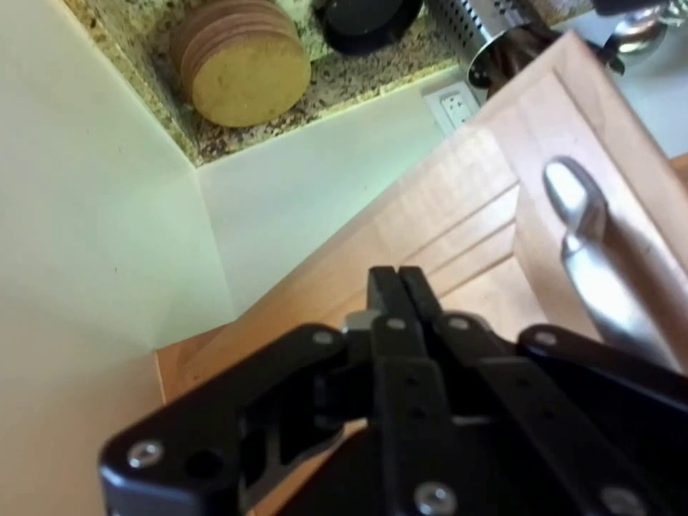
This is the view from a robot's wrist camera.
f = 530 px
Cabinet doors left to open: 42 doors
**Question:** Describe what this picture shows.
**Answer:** A black gripper points toward a light wooden cabinet door with a silver handle, with white walls and a speckled stone countertop holding kitchen items beyond it.

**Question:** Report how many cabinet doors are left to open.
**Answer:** There are 42 doors left to open.

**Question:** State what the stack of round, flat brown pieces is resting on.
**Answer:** The stack is resting on the speckled stone countertop.

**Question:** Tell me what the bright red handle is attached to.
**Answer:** The handle is silver, not red, and it is attached to a light wooden cabinet door.

**Question:** Are the camera and the wall located at 23,215 separated by more than 70 cm?
**Answer:** no

